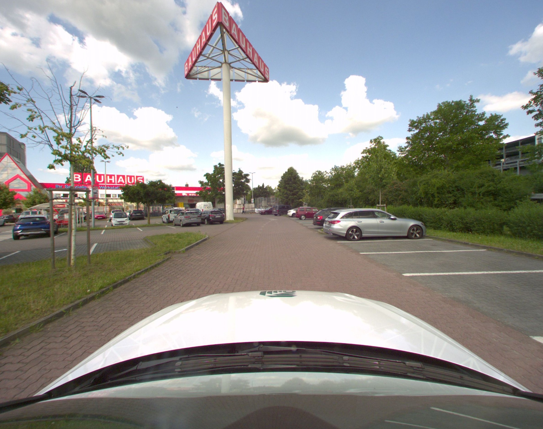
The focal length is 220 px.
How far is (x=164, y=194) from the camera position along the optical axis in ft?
73.6

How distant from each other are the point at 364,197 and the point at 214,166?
767 inches

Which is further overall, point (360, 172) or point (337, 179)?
point (337, 179)

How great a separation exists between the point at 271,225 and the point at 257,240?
9357 millimetres

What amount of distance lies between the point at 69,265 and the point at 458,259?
32.8ft

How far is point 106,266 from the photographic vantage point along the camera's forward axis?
562 centimetres

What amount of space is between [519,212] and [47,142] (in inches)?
588

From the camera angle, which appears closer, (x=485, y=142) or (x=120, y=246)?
(x=120, y=246)

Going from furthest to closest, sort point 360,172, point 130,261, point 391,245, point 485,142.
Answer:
point 360,172
point 485,142
point 391,245
point 130,261

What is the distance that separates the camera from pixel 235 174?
2715 cm

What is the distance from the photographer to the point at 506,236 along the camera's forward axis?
8696 millimetres

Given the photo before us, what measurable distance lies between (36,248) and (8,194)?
94.1ft

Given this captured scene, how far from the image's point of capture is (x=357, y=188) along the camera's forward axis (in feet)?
91.0

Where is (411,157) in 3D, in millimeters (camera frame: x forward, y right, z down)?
(25910, 16650, -6728)

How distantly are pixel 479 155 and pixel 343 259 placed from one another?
26.1m

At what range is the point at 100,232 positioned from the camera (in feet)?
61.2

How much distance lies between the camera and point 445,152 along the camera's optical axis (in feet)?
79.5

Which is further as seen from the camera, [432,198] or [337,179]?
[337,179]

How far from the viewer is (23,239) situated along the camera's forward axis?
1526cm

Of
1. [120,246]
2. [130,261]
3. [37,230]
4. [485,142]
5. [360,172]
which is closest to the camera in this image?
[130,261]

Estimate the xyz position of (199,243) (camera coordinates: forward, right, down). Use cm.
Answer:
(953, -311, 122)

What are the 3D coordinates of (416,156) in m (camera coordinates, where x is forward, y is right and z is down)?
(28.07, 18.69, -7.44)

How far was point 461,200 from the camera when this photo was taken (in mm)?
14821
